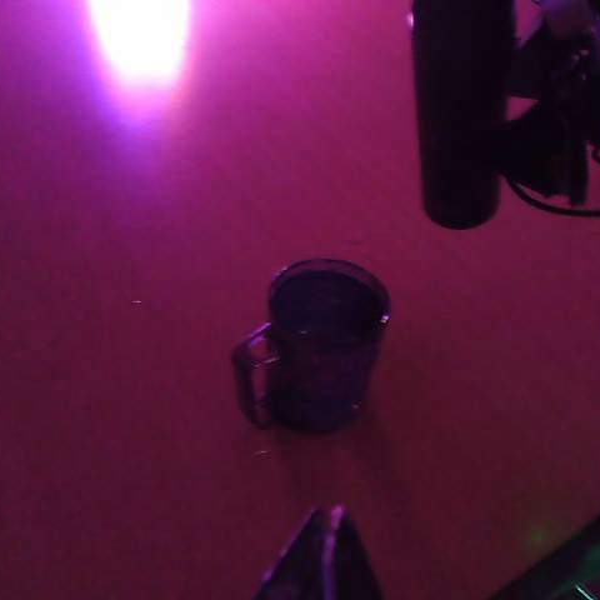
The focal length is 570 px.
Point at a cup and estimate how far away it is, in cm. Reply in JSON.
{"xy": [321, 344], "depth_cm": 33.7}
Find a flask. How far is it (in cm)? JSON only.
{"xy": [463, 113], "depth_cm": 37.2}
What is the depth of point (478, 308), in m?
0.529
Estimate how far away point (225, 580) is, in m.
0.325
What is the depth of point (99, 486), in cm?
35.2
